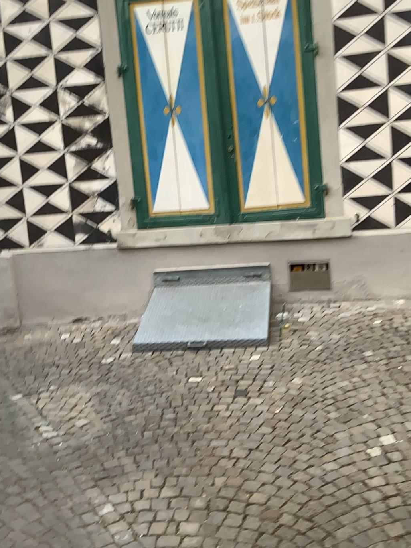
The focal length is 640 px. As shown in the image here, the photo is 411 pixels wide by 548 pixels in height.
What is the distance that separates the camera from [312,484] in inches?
109

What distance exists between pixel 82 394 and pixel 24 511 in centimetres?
126

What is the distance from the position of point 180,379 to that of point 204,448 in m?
0.89

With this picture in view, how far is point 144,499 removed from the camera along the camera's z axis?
2816 millimetres

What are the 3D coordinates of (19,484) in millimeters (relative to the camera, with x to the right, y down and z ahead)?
(-859, 969, 2997)

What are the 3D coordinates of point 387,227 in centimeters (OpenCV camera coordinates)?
(140, -36, 495)

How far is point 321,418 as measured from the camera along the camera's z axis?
3.31 meters

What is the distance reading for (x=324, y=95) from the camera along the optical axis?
4877 mm

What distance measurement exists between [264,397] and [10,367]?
76.6 inches

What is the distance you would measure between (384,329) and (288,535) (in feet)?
7.22

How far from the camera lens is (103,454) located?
10.6 feet

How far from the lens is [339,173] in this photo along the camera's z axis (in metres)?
4.96

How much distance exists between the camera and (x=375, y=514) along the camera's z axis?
2521mm

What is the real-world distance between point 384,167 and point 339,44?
1008mm

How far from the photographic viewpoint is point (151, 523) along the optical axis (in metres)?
2.64

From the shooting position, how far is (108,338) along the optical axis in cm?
502

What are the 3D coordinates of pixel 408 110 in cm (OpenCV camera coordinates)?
(154, -124, 483)
